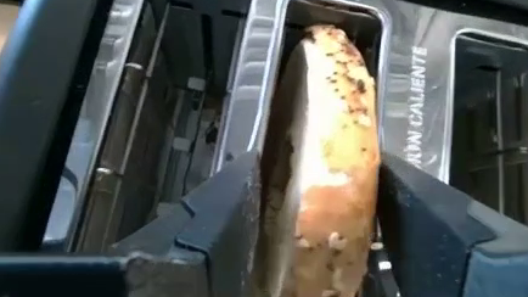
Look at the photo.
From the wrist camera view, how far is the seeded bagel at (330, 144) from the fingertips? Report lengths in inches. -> It measures 0.7 in.
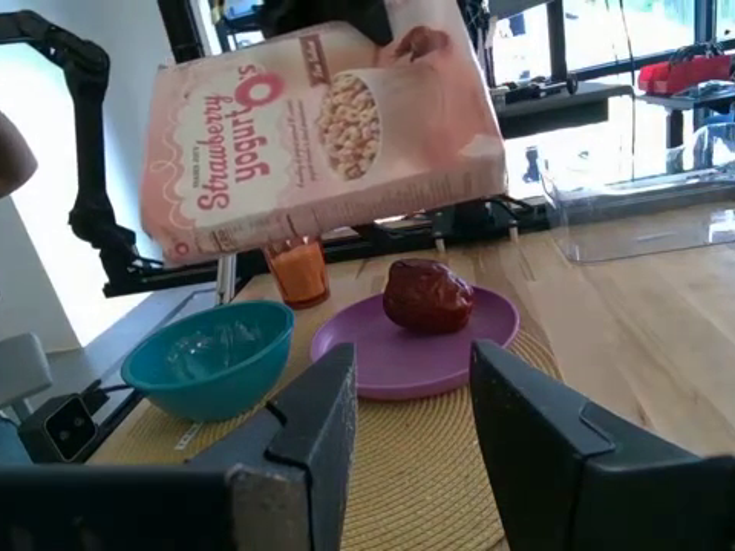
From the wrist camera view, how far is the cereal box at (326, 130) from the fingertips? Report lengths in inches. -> It measures 12.2 in.
